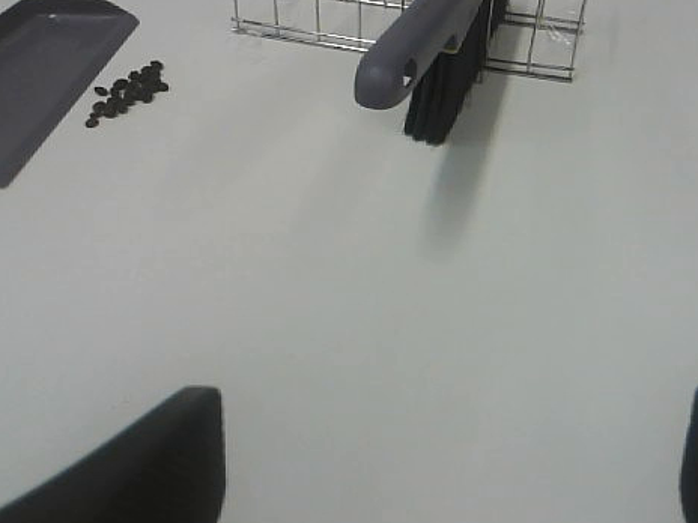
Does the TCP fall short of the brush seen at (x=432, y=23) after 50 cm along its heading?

No.

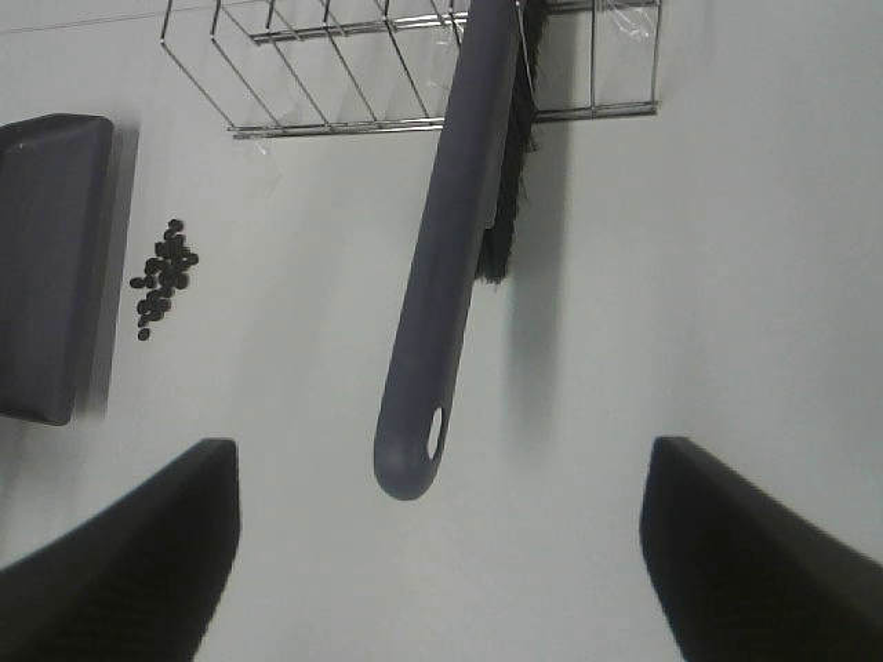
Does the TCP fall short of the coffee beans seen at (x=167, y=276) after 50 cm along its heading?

No.

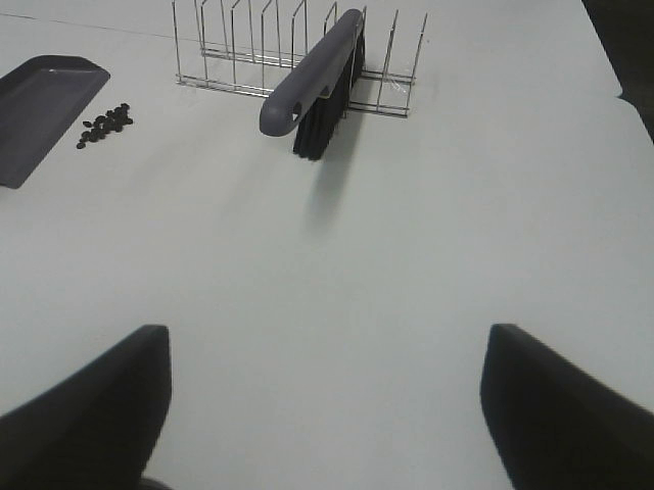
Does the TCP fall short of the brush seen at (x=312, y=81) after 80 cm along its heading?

No.

